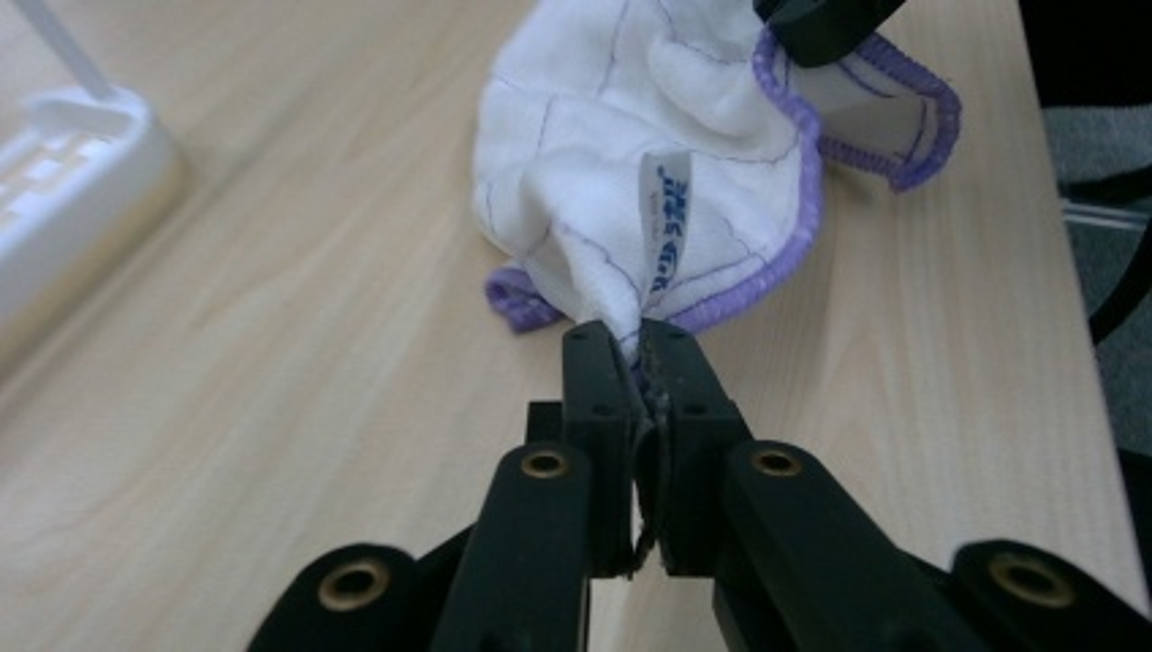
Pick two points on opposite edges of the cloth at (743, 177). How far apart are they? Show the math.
Physical size ≈ 14.8 cm
Opposite edges: (476, 177), (927, 177)
Apparent size = 927 − 476 = 451 px
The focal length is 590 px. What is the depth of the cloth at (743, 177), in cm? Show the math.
Depth = focal length × physical size ÷ apparent size = 590 × 14.8 ÷ 451 = 19.4 cm
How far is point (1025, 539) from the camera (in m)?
0.138
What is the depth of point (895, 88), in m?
0.162
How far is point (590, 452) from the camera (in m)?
0.076
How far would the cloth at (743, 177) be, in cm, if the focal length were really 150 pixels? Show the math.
Depth = focal length × physical size ÷ apparent size = 150 × 14.8 ÷ 451 = 4.9 cm
